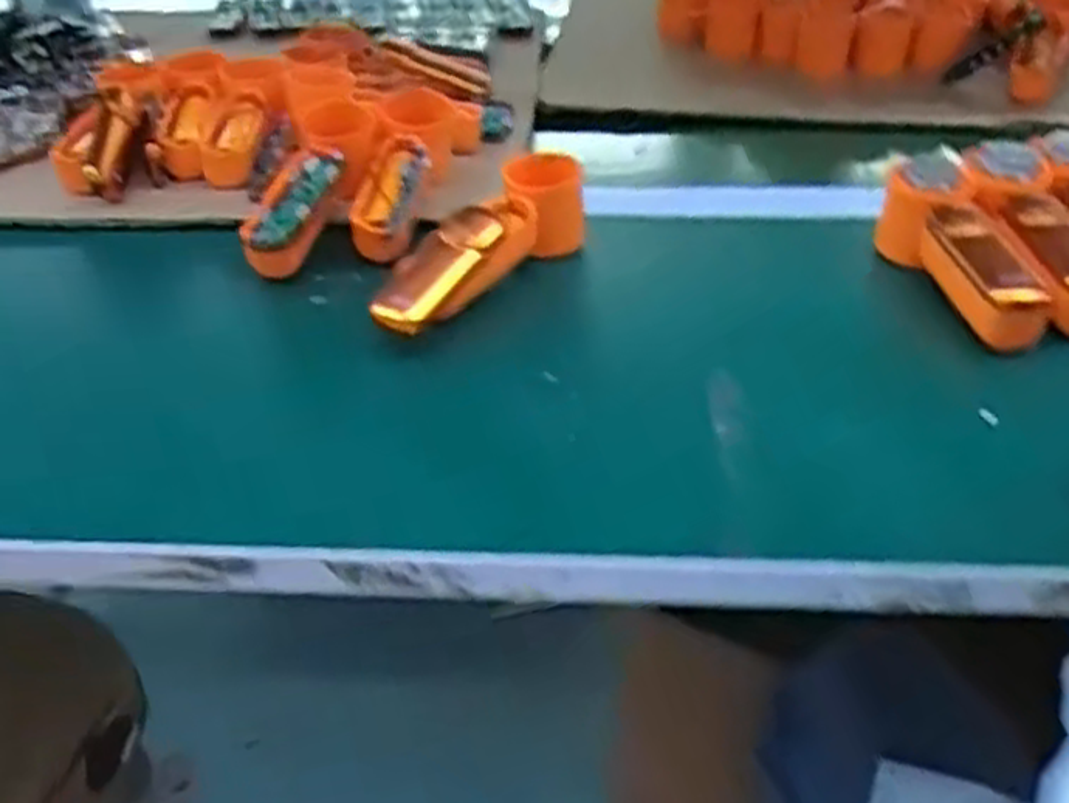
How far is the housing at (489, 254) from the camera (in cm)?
57.1
